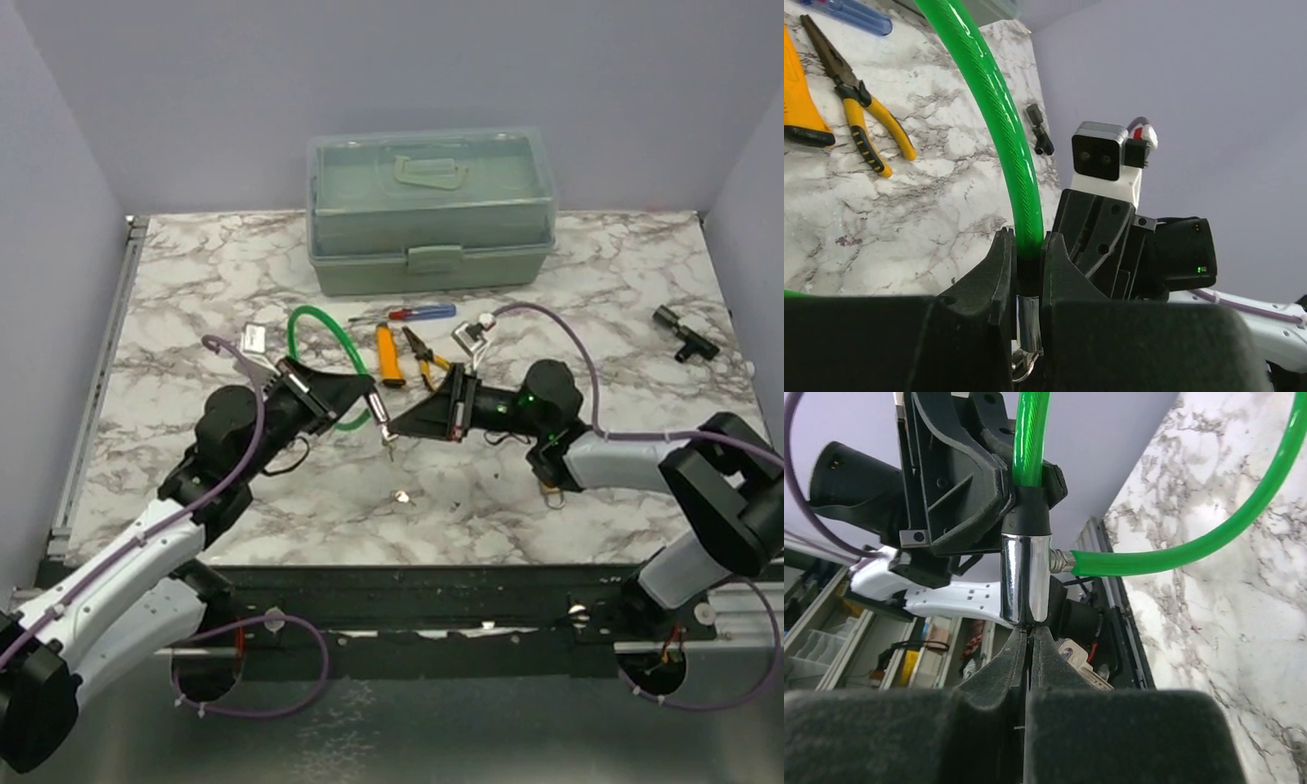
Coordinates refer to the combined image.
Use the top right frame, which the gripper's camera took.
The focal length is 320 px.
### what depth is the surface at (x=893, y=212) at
About 13.6 in from the camera.

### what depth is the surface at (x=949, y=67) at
About 19.5 in from the camera.

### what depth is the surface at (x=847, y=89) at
About 12.2 in from the camera.

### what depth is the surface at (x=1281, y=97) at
About 26.3 in from the camera.

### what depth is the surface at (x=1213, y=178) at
About 28.4 in from the camera.

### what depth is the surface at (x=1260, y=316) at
About 14.0 in from the camera.

